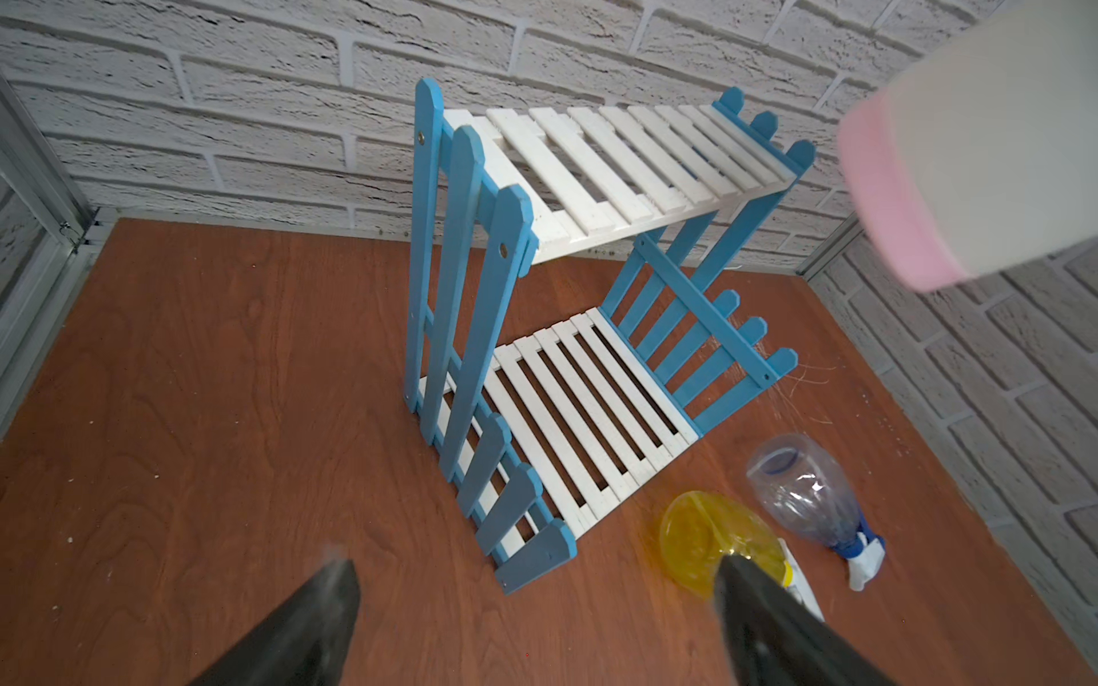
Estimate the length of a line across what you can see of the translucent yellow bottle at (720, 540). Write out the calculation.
Actual span ≈ 10.9 cm
Opposite edges: (660, 550), (774, 533)
Span in the image = sqrt((774 - 660)^2 + (550 - 533)^2) = 115 px
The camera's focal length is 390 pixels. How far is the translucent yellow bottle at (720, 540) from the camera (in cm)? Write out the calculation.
Depth = focal length * actual span / span in the image = 390 * 10.9 / 115 = 37.0 cm
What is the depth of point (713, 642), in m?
0.38
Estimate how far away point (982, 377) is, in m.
0.61
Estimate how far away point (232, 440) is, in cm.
34.5
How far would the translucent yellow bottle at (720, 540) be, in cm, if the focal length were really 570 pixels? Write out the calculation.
Depth = focal length * actual span / span in the image = 570 * 10.9 / 115 = 54.0 cm
